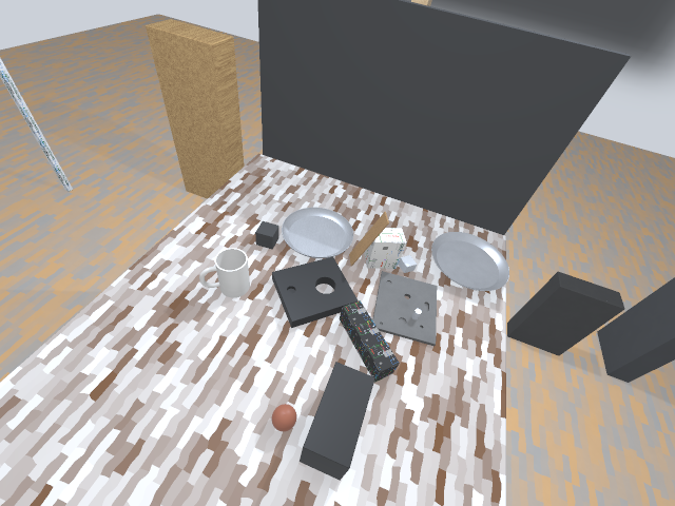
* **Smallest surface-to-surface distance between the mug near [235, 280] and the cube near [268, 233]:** 10.5 cm
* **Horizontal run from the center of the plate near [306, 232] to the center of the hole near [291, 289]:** 21.3 cm
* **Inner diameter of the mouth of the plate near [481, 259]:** 21.3 cm
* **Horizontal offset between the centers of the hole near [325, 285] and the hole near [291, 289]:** 8.0 cm
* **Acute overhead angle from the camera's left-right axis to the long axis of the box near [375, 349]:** 63 deg
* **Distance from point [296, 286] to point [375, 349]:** 22.9 cm
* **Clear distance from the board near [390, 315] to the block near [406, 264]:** 1.9 cm
